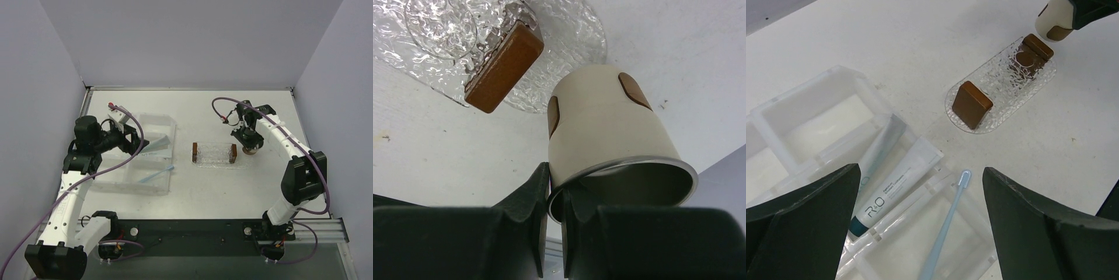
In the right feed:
How far from the camera would you say the brown block at (x=974, y=103) is?

0.389 m

What distance separates the grey tube at (x=883, y=146) from the camera?

0.354 m

Compute the norm of the vector from the brown block at (x=974, y=103) to the grey tube at (x=883, y=146).

0.157 m

Need depth of the tray at (x=1007, y=85) from the camera.

0.497 m

Estimate the distance from the camera to the white counter at (x=916, y=48).

0.509 m

How far from the white counter at (x=916, y=48) is the toothbrush at (x=944, y=233)?

0.366 m

